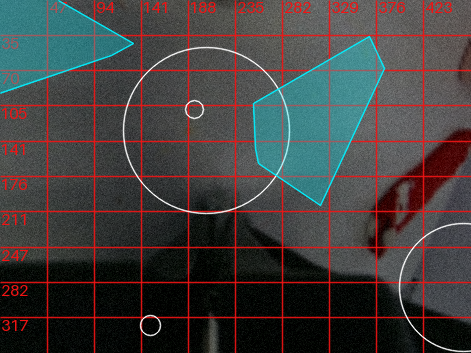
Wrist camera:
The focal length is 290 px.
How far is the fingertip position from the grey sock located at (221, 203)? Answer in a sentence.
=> The gap from the gripper tips to the grey sock located at (221, 203) is around 7 millimeters.
